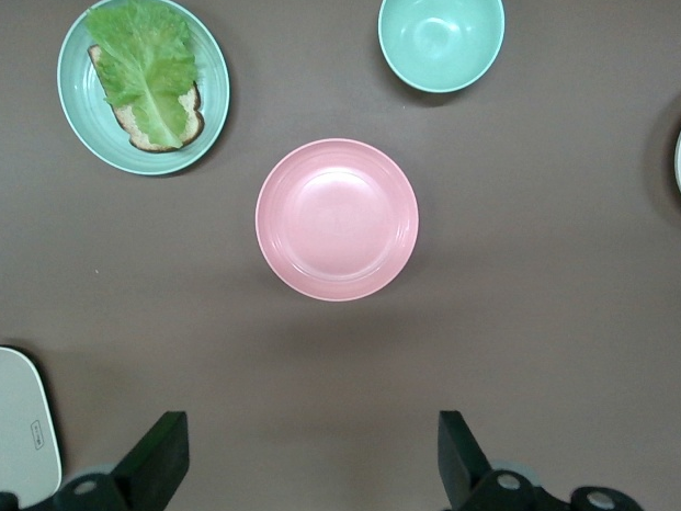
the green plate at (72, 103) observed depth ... 0.506m
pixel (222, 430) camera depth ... 0.591m
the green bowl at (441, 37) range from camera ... 0.495m
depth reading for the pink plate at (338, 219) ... 0.536m
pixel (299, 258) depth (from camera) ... 0.540m
